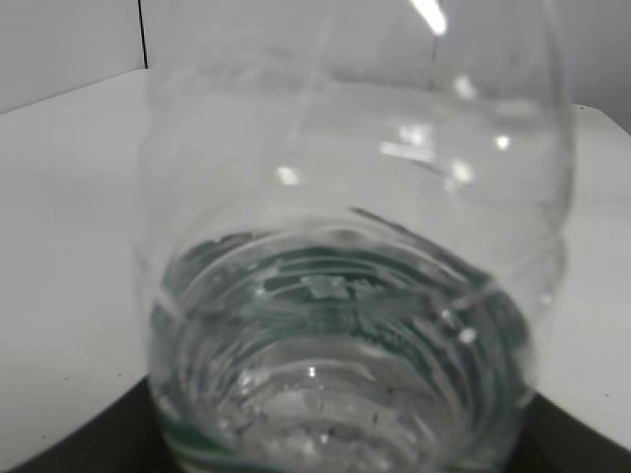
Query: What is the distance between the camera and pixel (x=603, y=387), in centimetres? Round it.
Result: 19 cm
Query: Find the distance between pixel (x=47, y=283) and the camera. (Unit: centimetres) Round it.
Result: 24 cm
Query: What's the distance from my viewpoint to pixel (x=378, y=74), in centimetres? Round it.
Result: 51 cm
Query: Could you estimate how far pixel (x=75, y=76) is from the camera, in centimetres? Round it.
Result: 50 cm
